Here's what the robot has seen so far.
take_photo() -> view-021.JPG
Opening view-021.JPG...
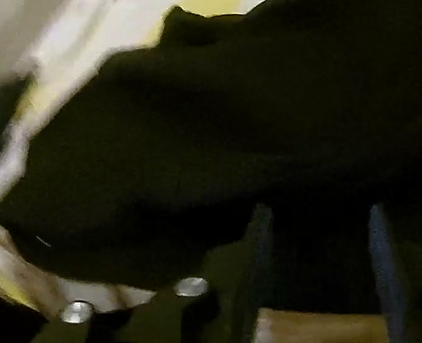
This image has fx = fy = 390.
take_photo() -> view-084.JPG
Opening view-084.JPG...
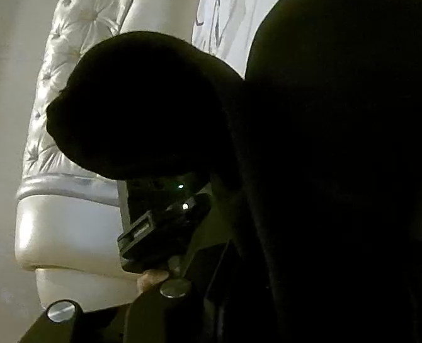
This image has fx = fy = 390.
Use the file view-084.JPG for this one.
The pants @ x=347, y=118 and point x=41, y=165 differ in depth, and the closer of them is the pants @ x=347, y=118.
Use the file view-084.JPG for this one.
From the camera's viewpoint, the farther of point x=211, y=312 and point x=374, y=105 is point x=374, y=105.
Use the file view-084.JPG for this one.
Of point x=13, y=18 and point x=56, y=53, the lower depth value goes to point x=56, y=53.
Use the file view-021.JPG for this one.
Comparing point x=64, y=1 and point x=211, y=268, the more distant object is point x=64, y=1.
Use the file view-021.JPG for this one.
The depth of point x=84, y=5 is 100 cm.
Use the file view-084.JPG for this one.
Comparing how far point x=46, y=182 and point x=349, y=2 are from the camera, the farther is point x=46, y=182.
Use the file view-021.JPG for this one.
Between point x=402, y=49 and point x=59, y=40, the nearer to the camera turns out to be point x=402, y=49.
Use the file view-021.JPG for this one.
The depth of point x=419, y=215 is 14 cm.
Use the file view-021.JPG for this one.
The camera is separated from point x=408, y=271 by 8 cm.
